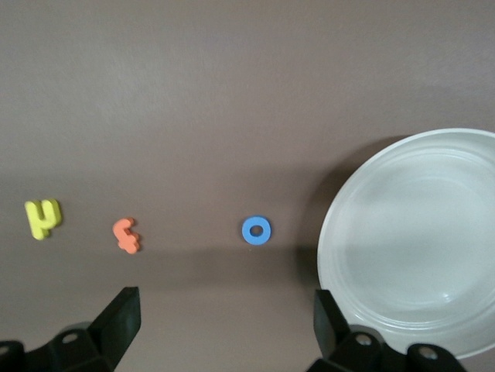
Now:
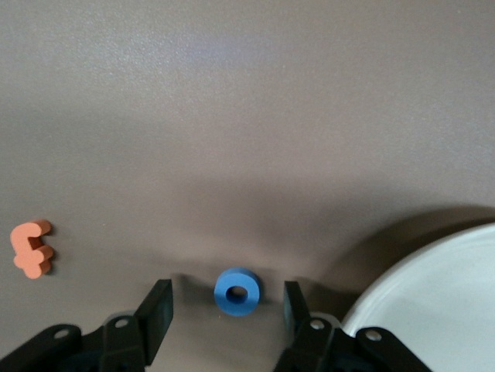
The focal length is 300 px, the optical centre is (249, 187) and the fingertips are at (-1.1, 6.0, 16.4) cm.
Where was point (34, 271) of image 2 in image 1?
[132, 249]
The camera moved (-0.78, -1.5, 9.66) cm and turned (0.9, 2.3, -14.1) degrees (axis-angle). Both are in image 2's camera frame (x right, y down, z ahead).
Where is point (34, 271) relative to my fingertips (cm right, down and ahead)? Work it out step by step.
Match in image 1: (132, 249)
Lens distortion: small
Without the rotation = (132, 249) rotated by (-0.9, -2.3, 14.1) degrees = (105, 222)
Disparity in x = 105 - 34 = 71 px
Pixels from centre = 105 - 249 = -144 px
Depth = (focal length * move right - pixels from centre * move ahead) / disparity = (300 * (-0.78) - (-144) * 9.66) / 71 = (-234 - (-1391.04)) / 71 = 1157.04 / 71 = 16.3 cm
Right of the camera = (x - centre x) * depth / focal length = (34 - 249) * 16.3 / 300 = -11.7 cm
Down from the camera = (y - centre y) * depth / focal length = (271 - 187) * 16.3 / 300 = 4.6 cm
From the fingertips = (right, down, depth) - fingertips = (-11.7, 4.6, 16.3) - (-1.1, 6.0, 16.4) = (-10.6, -1.4, -0.1) cm
Between the fingers? no
